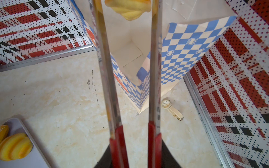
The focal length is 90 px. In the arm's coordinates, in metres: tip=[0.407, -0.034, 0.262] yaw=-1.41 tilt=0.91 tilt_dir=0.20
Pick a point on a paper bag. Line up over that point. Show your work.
Paper bag: at (182, 48)
Going straight down, the gripper lands at: (139, 131)
Gap right in the picture ~ 0.066 m
Gap up in the picture ~ 0.102 m
Picture right, in the arm's axes = (cos(yaw), sin(yaw)) = (cos(-1.41), sin(-1.41)) = (0.160, -0.987)
Picture up, in the arm's axes = (-sin(yaw), cos(yaw)) = (0.987, 0.160)
Move = gap right * picture right + gap up * picture up = 0.066 * (0.160, -0.987) + 0.102 * (0.987, 0.160) = (0.111, -0.049) m
New position = tip + move = (0.407, -0.034) + (0.111, -0.049) = (0.518, -0.083) m
Length of the move = sqrt(0.111**2 + (-0.049)**2) = 0.121 m
Lined up to begin with (within 0.02 m)? 0.121 >= 0.02, so no
